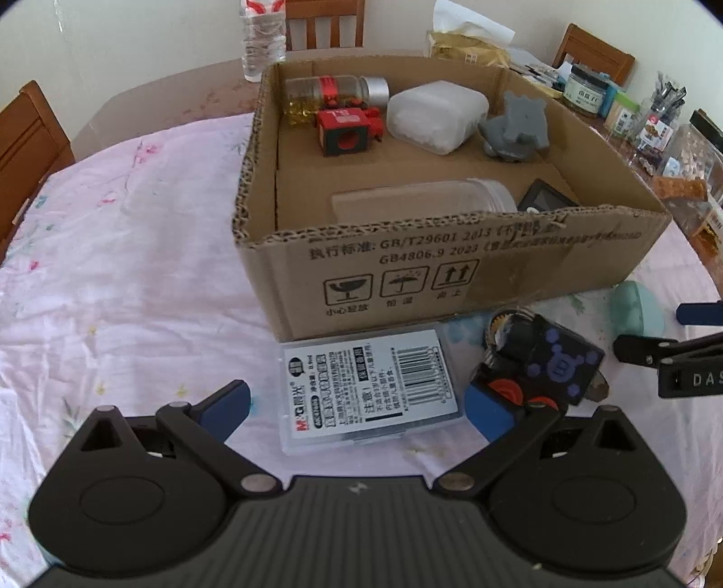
> Could you figure out which of the gold-filled bottle at <334, 92> and the label at <368, 391> is farther away?
the gold-filled bottle
> Could you figure out which of the round teal case at <635, 310> and the red toy block at <345, 134> is farther away?
the red toy block
> Could you figure out which of the white container at <436, 118> and the cardboard box at <452, 281> is farther away?
the white container
> Could you figure out which of the surface at <484, 280> and the surface at <596, 95> is farther away?
the surface at <596, 95>
> Could you figure out which of the surface at <352, 571> and the surface at <227, 234> is farther away?
the surface at <227, 234>
> Could you figure out which of the surface at <85, 276> and the surface at <334, 491> is farther away?
the surface at <85, 276>
> What's the camera depth reading for the surface at <228, 345>, in millimeters?
about 170mm
